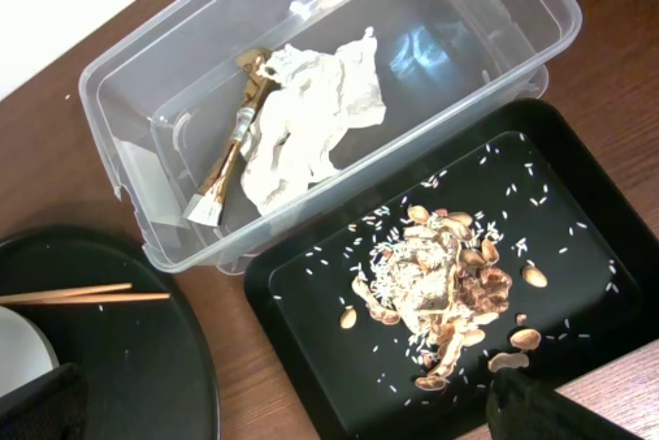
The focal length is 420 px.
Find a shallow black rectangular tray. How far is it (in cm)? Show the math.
Position in the image: (620, 290)
Edge pixels: (290, 376), (624, 199)
Apparent size = √((624 - 290)² + (376 - 199)²) = 378 px
Actual size ≈ 27.7 cm
Distance from the camera = focal length · actual size / apparent size = 420 · 27.7 / 378 = 30.8 cm
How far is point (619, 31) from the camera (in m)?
0.336
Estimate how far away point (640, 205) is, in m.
0.318
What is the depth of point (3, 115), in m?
0.492
